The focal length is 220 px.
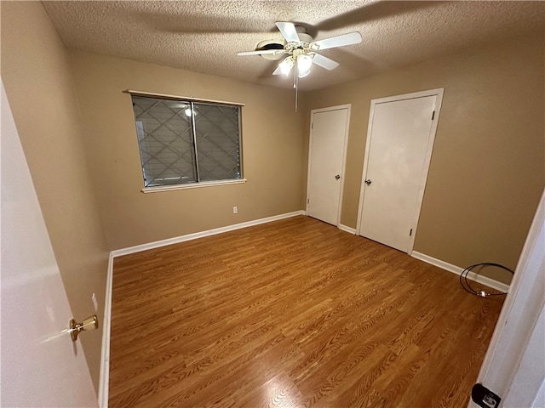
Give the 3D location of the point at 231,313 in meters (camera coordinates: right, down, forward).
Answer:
(-0.36, 0.96, 1.90)

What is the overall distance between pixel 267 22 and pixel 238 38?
0.37 m

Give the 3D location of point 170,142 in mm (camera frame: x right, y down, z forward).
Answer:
(-1418, -860, 3018)

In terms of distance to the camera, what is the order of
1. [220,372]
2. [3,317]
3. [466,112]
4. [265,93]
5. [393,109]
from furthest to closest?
1. [265,93]
2. [393,109]
3. [466,112]
4. [220,372]
5. [3,317]

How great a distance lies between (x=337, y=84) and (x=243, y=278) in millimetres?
3158

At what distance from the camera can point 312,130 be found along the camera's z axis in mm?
3961

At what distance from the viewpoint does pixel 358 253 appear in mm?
2926

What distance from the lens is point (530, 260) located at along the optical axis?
0.42 meters

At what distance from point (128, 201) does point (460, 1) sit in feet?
11.9

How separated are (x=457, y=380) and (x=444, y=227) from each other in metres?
1.67

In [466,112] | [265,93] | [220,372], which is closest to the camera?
[220,372]

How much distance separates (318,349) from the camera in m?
1.57

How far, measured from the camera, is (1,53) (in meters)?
0.77

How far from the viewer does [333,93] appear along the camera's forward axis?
11.4 ft

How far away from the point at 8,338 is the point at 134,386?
1.39 m

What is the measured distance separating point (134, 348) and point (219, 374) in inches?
26.7

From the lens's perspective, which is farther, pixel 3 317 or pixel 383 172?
pixel 383 172

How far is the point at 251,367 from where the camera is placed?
4.73 ft

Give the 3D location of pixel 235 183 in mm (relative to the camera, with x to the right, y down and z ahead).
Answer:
(-609, -343, 3559)

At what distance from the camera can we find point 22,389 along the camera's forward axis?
0.36 metres

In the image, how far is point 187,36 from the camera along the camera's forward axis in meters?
1.97

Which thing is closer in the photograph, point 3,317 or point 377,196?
point 3,317

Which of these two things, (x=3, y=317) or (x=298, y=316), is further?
(x=298, y=316)
